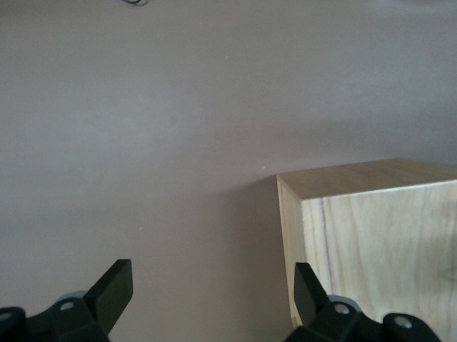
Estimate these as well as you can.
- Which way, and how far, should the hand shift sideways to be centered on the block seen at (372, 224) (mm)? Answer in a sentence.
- The side offset from the fingertips to the block seen at (372, 224) works out to 208mm right.
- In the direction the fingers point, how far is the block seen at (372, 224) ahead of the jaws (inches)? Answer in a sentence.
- Ignoring sideways offset, the block seen at (372, 224) is ahead of the fingertips along the approach axis by 8.7in.
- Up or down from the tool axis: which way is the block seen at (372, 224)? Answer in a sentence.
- In the end effector's frame, pointing straight at the block seen at (372, 224) requires the gripper to move down.
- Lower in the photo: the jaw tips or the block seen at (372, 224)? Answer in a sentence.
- The jaw tips are lower in the photo.
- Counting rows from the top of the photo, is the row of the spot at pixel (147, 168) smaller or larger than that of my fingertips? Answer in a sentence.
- The row number is smaller for the spot at pixel (147, 168).
